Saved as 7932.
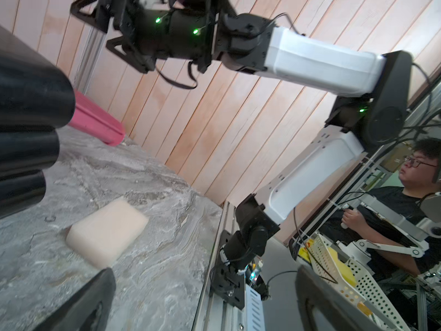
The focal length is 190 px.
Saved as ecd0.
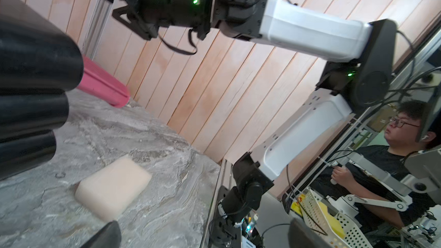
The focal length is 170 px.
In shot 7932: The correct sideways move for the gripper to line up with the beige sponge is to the left.
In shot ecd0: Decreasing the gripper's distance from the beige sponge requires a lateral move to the left.
